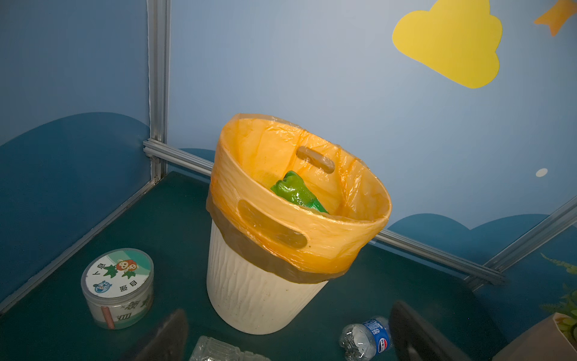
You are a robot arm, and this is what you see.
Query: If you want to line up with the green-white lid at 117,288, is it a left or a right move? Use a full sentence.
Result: Compared with the jaws, the green-white lid at 117,288 is off to the left.
